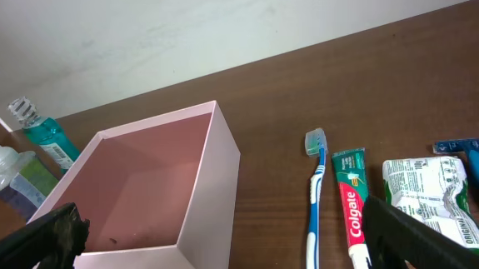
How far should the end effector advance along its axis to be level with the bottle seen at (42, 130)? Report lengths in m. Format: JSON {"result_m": 0.299}
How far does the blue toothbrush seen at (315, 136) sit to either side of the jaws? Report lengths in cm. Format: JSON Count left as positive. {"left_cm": -12.7}
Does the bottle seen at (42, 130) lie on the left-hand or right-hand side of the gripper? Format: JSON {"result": "left"}
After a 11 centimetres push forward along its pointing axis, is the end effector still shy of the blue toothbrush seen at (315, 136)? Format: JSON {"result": true}
